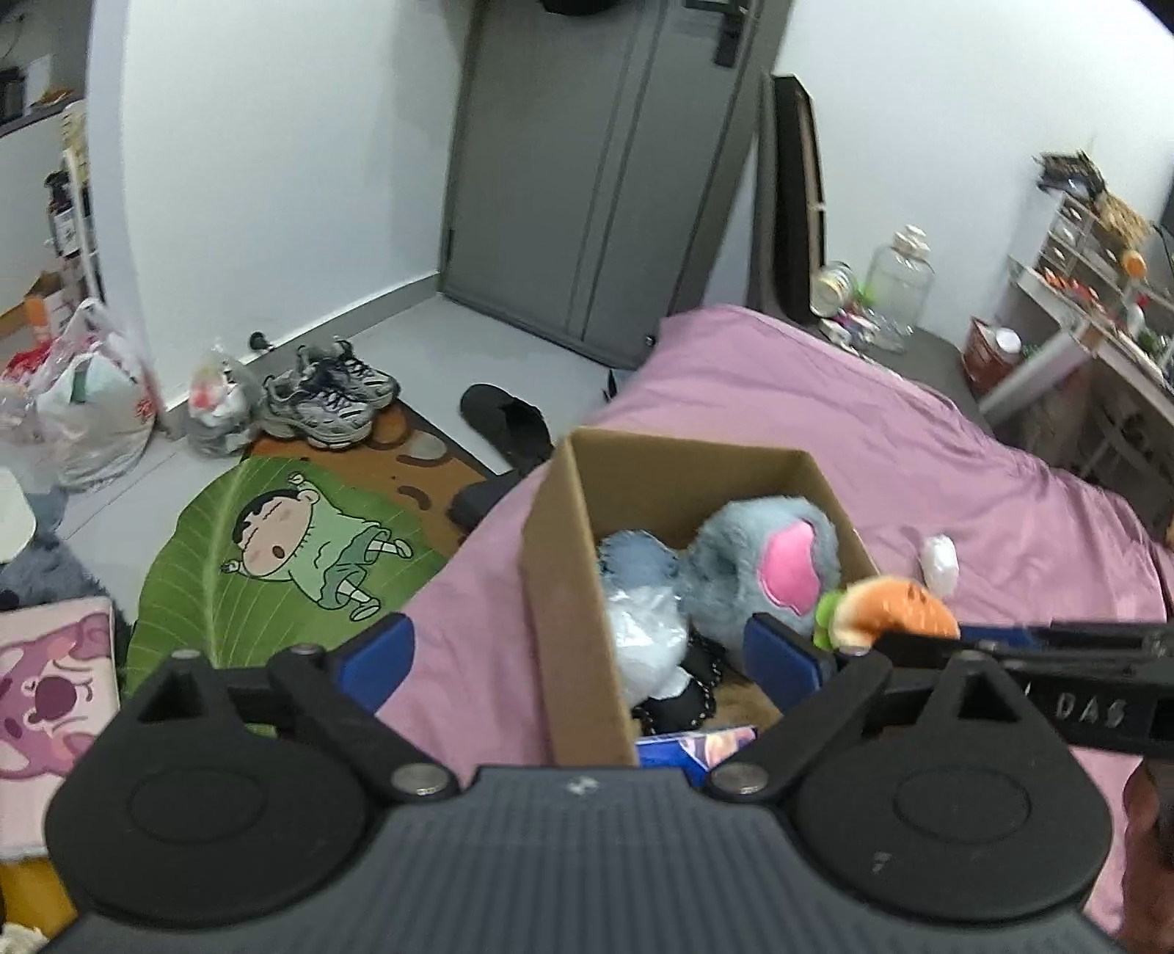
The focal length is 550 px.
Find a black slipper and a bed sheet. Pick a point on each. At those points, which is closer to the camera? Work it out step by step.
Black slipper: at (503, 419), depth ≈ 108.8 cm
Bed sheet: at (1045, 544), depth ≈ 45.1 cm
Comparison: 45.1 < 108.8
Answer: bed sheet
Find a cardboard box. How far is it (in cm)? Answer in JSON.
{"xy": [609, 481], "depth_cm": 30.9}
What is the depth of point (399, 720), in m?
0.25
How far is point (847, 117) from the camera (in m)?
0.85
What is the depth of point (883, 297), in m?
0.84
